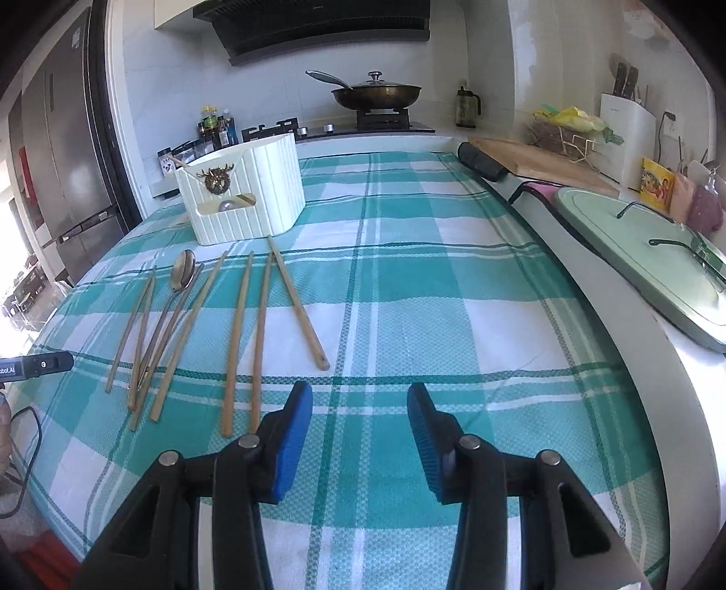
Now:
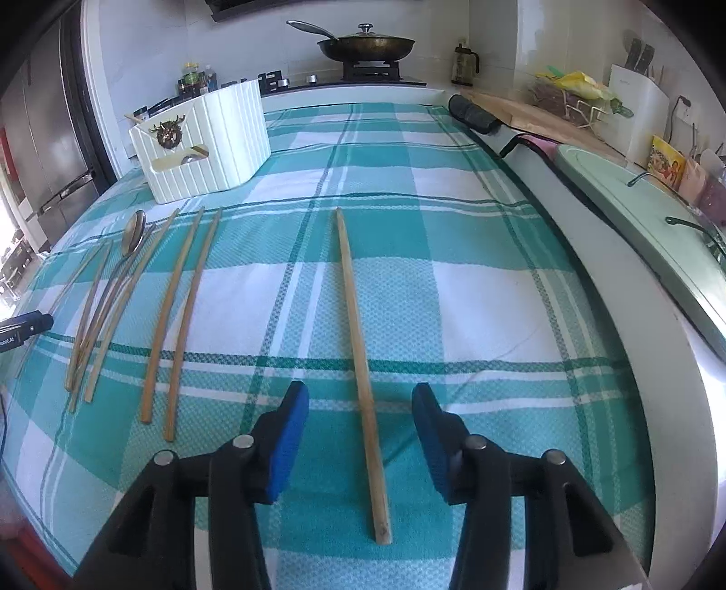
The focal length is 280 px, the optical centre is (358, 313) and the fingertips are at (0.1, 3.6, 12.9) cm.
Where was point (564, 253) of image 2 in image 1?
[566, 284]
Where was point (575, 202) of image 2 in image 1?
[572, 240]
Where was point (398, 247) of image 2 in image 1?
[434, 288]
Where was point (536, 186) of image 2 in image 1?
[540, 228]
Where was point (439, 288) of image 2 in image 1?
[471, 319]
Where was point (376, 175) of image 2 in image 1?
[406, 226]
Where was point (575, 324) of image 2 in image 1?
[578, 338]
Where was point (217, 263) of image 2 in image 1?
[279, 302]
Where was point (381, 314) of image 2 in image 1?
[430, 341]
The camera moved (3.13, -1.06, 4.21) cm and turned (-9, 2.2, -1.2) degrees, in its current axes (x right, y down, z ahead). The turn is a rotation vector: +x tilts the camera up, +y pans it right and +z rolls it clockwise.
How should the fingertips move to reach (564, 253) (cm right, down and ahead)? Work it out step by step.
Match in image 1: (566, 284)
Lens distortion: too large to triangulate
Estimated depth: about 18.2 cm
Right of the camera: about 17.1 cm
Down from the camera: about -5.0 cm
Offset = (right, down, depth) - fingertips = (17.1, -5.0, 18.2) - (0.1, 3.6, 12.9) = (17.0, -8.6, 5.3) cm
If I closed now, would that point be between the fingertips? no
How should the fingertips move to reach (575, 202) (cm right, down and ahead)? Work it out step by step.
Match in image 1: (572, 240)
Lens distortion: too large to triangulate
Estimated depth: about 15.1 cm
Right of the camera: about 16.4 cm
Down from the camera: about -8.4 cm
Offset = (right, down, depth) - fingertips = (16.4, -8.4, 15.1) - (0.1, 3.6, 12.9) = (16.3, -12.0, 2.2) cm
If I closed now, would that point be between the fingertips? no
